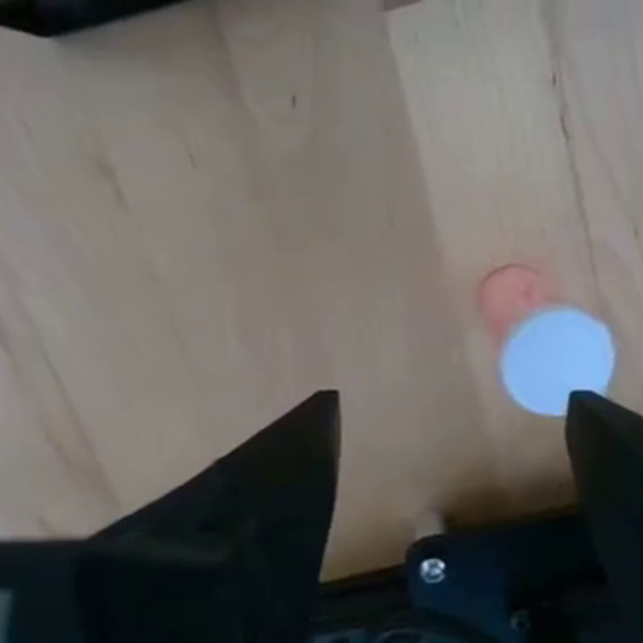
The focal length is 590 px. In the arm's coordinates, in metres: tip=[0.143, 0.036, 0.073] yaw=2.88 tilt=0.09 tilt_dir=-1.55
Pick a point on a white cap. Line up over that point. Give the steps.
White cap: at (558, 358)
Spot straight below the gripper: (445, 300)
Offset right in the picture ≈ 0.024 m
Offset up in the picture ≈ 0.001 m
Picture right, in the arm's axes = (cos(yaw), sin(yaw)) = (cos(2.88), sin(2.88)) = (-0.966, 0.259)
Picture up, in the arm's axes = (-sin(yaw), cos(yaw)) = (-0.259, -0.966)
Move = offset right × picture right + offset up × picture up = 0.024 × (-0.966, 0.259) + 0.001 × (-0.259, -0.966) = (-0.023, 0.005) m
Goal = tip + move = (0.143, 0.036) + (-0.023, 0.005) = (0.120, 0.041) m
Length of the move = √((-0.023)² + 0.005²) = 0.024 m
Lined up already (within 0.02 m)? 0.024 ≥ 0.02, so no
